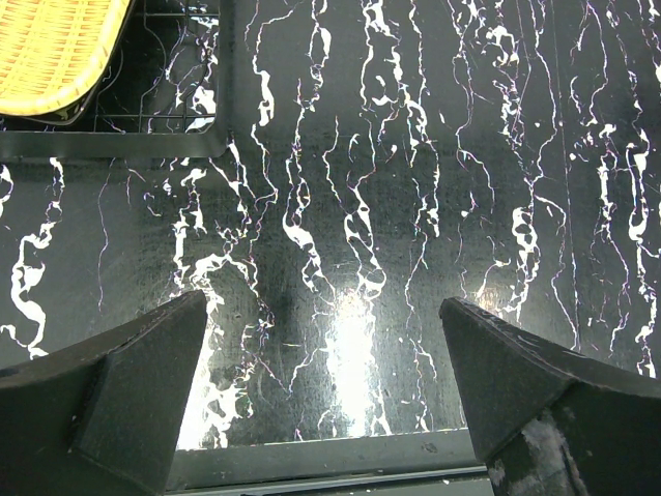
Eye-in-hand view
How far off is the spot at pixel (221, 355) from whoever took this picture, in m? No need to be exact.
The distance between the lens and the spot at pixel (221, 355) is 0.33 meters.

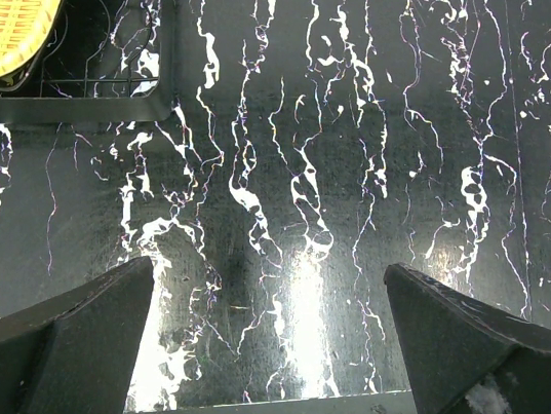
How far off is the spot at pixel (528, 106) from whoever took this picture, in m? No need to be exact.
The distance between the lens and the spot at pixel (528, 106) is 0.40 meters.

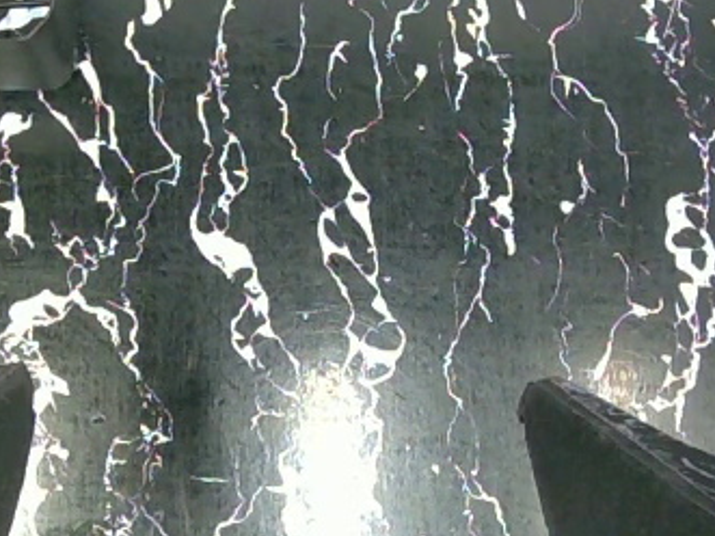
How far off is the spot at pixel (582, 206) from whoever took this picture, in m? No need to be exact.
The distance between the lens and the spot at pixel (582, 206) is 0.40 meters.

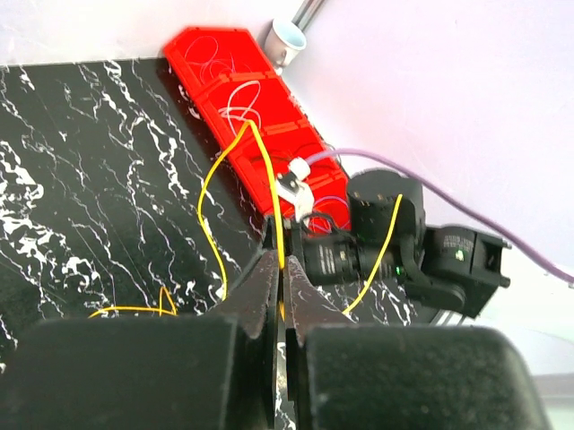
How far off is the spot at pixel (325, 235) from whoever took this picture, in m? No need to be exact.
The distance between the lens and the spot at pixel (325, 235) is 0.39 meters.

